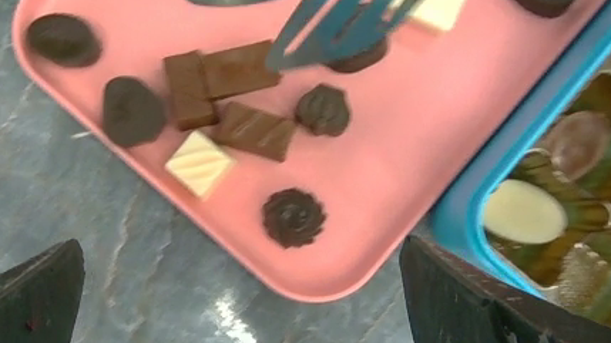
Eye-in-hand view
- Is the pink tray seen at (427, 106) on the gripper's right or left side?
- right
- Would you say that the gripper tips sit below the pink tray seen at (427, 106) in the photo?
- yes
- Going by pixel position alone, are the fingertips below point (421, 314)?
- no
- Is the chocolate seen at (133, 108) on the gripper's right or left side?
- left
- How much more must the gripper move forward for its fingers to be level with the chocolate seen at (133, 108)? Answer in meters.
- 0.114 m
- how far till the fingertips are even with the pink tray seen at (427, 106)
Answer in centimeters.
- 12.2 cm
